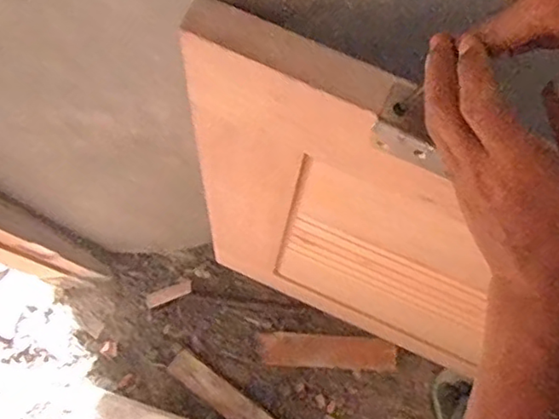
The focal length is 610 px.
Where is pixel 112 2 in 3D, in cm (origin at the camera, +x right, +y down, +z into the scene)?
(-12.2, -15.2, 44.7)

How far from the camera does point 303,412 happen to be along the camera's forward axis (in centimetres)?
125.2

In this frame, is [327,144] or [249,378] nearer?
[327,144]

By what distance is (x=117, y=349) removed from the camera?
1.25 m

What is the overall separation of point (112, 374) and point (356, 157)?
92.9 centimetres

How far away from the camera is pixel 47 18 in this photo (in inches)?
18.17

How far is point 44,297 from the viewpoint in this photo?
1260 millimetres

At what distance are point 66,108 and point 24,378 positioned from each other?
2.704ft

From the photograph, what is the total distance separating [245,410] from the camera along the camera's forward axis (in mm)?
1199

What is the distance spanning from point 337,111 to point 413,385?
89.6 cm

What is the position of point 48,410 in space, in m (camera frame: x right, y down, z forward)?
(-0.466, 0.404, 1.223)

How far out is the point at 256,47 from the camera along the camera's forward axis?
43.1 centimetres

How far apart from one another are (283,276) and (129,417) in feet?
1.20

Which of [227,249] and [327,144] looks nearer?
[327,144]

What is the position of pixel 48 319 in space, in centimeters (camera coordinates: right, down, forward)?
(-47.5, 22.8, 125.2)

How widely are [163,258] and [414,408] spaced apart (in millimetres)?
586

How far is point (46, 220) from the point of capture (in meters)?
0.96

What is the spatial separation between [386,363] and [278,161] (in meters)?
0.75

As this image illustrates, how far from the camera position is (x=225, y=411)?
1.19m

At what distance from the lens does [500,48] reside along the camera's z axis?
0.35 meters

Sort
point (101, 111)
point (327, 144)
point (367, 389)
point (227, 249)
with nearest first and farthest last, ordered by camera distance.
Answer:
point (327, 144) < point (101, 111) < point (227, 249) < point (367, 389)

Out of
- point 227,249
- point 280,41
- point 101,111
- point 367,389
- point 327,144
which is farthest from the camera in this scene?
point 367,389

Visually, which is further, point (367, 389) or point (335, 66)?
point (367, 389)
